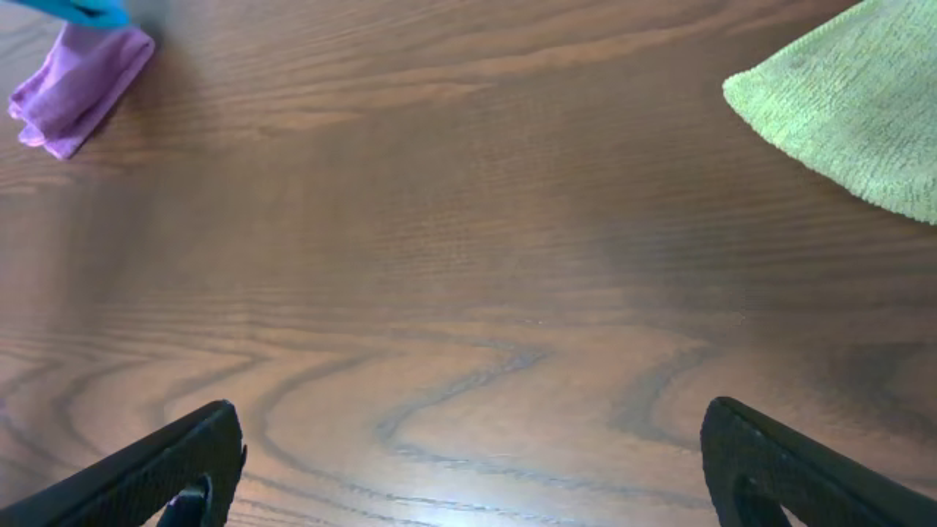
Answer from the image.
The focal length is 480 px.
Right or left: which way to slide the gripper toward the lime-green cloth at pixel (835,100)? Right
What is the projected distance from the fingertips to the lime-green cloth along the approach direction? Approximately 163mm
